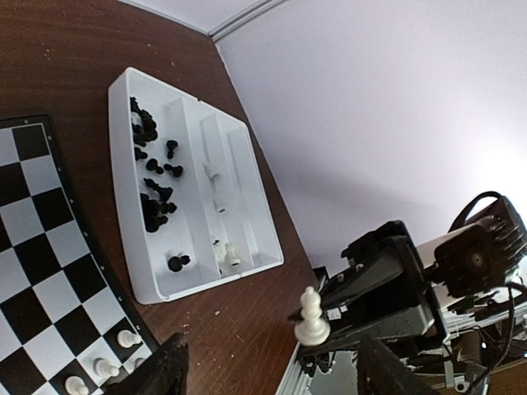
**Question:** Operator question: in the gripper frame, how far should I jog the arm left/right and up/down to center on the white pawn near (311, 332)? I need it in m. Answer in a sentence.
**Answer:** To line the gripper up with the white pawn near (311, 332) in its own frame, it should move 0.021 m right and 0.033 m down.

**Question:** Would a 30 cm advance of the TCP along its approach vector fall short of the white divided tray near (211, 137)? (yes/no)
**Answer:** Yes.

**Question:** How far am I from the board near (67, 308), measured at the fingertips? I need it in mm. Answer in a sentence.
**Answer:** From the fingertips, the distance to the board near (67, 308) comes to 179 mm.

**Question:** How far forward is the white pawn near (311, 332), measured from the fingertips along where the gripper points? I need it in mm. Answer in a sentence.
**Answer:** The approach depth from the fingertips to the white pawn near (311, 332) is about 35 mm.

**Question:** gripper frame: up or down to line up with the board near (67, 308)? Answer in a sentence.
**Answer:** To aim directly at the board near (67, 308), the end effector must shift, in its own frame, down.

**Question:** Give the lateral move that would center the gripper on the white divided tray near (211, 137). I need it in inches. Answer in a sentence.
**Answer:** Compared with the fingertips, the white divided tray near (211, 137) sits off to the side by 4.1 in left.

